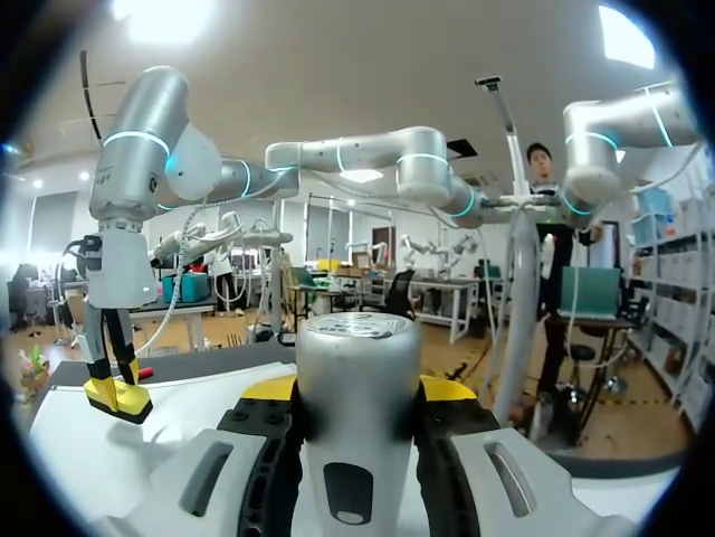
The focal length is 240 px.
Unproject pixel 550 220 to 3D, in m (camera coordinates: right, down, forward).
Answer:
(0.656, -0.197, 0.623)

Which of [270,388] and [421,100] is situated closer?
[270,388]

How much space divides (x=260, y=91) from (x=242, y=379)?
2502mm

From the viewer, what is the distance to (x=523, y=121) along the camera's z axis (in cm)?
175.4

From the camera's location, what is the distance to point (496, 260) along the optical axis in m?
4.064

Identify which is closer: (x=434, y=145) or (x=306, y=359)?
(x=306, y=359)

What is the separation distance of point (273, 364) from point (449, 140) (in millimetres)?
3222

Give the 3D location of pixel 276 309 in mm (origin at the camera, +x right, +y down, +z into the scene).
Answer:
(-798, 297, 2061)

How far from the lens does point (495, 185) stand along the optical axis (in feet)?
12.598

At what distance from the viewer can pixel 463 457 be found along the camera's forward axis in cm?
4.6

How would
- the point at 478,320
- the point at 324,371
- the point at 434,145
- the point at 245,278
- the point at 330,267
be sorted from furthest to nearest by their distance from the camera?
the point at 330,267, the point at 245,278, the point at 478,320, the point at 434,145, the point at 324,371

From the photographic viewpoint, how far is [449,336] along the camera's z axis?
3.025 metres

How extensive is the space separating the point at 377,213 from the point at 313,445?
507.0 centimetres

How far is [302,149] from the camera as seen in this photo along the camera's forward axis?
0.555 meters

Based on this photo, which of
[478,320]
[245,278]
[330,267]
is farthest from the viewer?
[330,267]

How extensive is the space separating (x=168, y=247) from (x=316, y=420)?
1.494 m

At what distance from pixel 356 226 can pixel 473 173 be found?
2745 mm

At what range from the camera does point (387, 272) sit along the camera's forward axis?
4.313 m

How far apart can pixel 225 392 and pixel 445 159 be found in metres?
0.661

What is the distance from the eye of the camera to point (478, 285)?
151.37 inches

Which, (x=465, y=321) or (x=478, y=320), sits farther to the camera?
(x=478, y=320)

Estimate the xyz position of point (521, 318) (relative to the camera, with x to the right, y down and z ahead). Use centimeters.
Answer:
(57.7, 15.1, 71.8)

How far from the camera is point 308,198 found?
4.596 m
